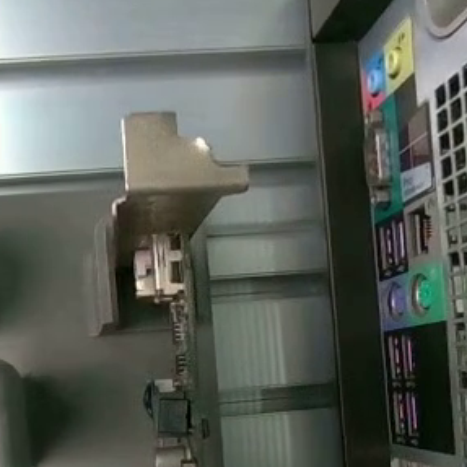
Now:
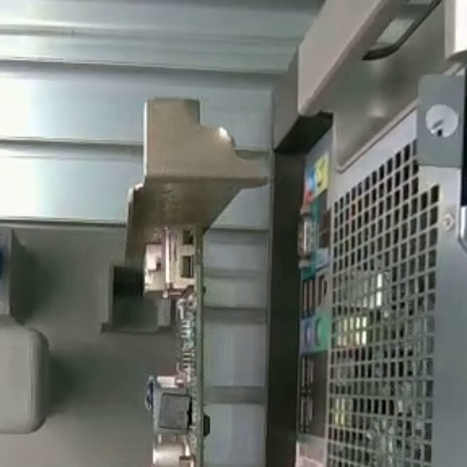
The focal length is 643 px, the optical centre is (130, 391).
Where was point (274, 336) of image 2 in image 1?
[341, 308]
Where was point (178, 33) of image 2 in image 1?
out of view
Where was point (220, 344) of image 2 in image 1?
[260, 328]
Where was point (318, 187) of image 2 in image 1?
[392, 80]
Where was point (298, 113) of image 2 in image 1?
out of view
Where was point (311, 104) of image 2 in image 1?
out of view
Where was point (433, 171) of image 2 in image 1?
out of view
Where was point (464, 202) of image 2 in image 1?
out of view
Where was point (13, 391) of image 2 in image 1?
out of view
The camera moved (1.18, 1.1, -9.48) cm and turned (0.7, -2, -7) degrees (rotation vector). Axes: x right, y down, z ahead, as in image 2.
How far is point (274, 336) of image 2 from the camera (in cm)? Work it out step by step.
Match in image 1: (341, 308)
Lens distortion: small
Without the rotation = (341, 308) rotated by (-0.7, 2, 7) degrees = (374, 343)
Shift in x = 374 - 274 = 100 px
Pixels from centre = 374 - 130 = 244 px
Depth = (focal length * move right - pixels from centre * move ahead) / shift = (643 * 1.18 - 244 * (-9.48)) / 100 = (758.74 - (-2313.12)) / 100 = 3071.86 / 100 = 30.7 cm
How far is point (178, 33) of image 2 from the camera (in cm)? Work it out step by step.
Match in image 1: out of view, so can't triangulate
Depth by eye ≈ 31.6 cm
